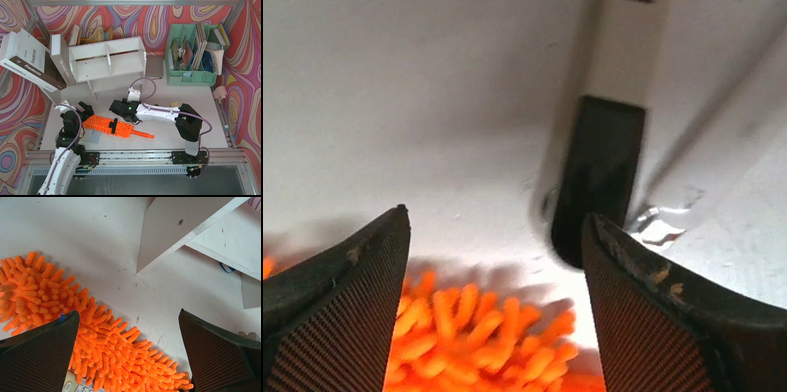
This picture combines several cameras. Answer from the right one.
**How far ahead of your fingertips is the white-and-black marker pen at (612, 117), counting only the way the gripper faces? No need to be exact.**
4 centimetres.

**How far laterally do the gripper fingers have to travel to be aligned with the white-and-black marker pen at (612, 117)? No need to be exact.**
4 centimetres right.

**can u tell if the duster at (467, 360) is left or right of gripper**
Left.

